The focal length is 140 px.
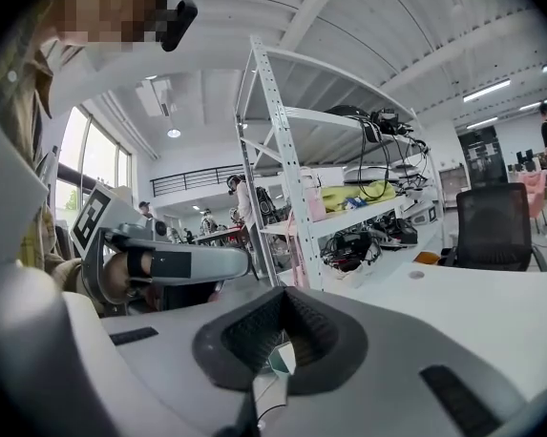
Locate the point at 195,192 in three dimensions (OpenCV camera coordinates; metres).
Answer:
(-3.417, -1.130, 5.858)

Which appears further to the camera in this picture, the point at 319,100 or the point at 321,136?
the point at 319,100

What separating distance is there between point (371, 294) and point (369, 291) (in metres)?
0.183

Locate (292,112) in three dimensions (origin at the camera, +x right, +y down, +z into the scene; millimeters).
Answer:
(63, -379, 440)

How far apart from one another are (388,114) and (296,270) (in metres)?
0.882

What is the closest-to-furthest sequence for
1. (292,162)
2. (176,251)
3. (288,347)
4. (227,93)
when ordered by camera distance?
1. (176,251)
2. (288,347)
3. (292,162)
4. (227,93)

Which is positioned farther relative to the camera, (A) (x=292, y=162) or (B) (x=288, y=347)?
(A) (x=292, y=162)

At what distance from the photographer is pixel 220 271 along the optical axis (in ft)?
0.355

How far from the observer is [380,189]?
60.5cm

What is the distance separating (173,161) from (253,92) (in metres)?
6.812

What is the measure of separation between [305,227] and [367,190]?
44.2 centimetres

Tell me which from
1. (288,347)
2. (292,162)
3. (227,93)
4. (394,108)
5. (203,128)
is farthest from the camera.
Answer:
(203,128)

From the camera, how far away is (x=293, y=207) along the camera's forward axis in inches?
16.77

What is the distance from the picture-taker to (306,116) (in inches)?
17.99

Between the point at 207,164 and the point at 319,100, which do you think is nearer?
the point at 319,100

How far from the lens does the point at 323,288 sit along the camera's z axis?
0.437 meters

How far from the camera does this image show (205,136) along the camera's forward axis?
5627mm

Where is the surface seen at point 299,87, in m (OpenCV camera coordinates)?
(0.151, -0.845, 0.722)

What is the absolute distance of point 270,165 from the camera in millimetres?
1012

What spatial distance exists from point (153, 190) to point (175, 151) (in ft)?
6.546

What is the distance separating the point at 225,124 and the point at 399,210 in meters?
6.650

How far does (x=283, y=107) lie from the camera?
16.81 inches

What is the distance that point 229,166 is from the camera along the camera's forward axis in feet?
20.618
